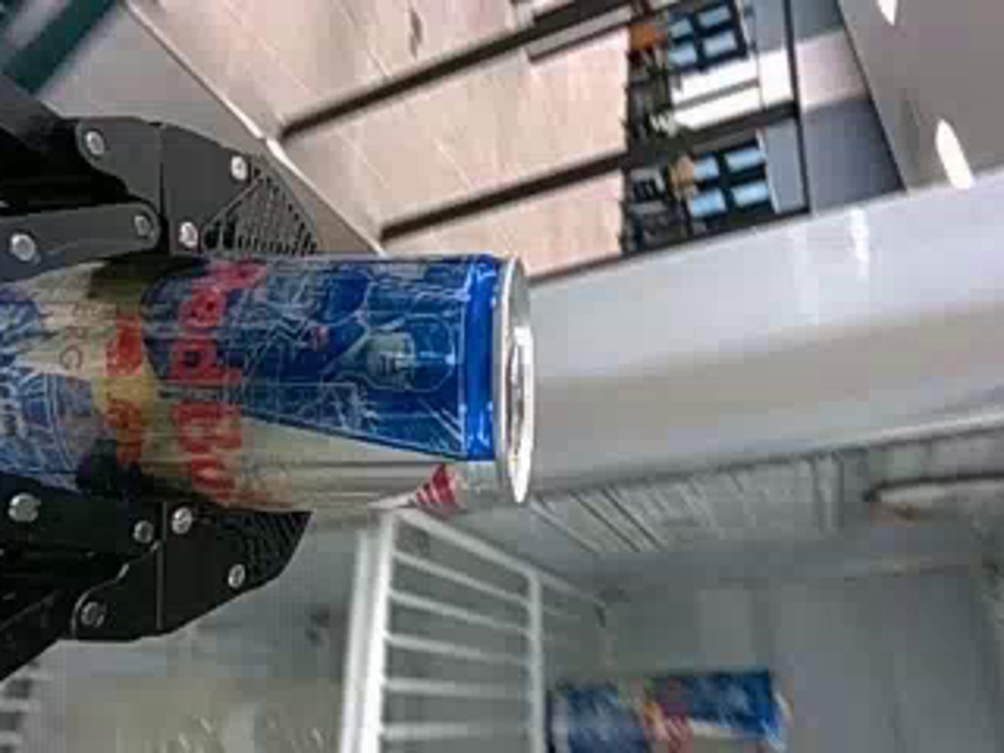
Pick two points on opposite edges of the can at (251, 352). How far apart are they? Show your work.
True size ~ 4.9 cm
Endpoints: (251, 261), (251, 506)
Size in pixels = 506 - 261 = 245 px
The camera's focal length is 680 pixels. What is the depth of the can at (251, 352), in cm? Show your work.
Distance = focal length * true size / size in pixels = 680 * 4.9 / 245 = 13.6 cm
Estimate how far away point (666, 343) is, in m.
0.208
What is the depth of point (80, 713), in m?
0.388
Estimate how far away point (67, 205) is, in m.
0.118
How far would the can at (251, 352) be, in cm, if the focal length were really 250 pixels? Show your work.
Distance = focal length * true size / size in pixels = 250 * 4.9 / 245 = 5.0 cm
